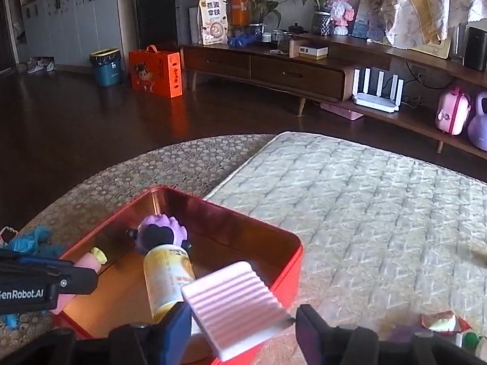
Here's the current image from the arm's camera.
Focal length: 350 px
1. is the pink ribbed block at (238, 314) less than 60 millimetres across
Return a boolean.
true
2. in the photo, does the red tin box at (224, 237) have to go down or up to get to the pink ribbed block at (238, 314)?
down
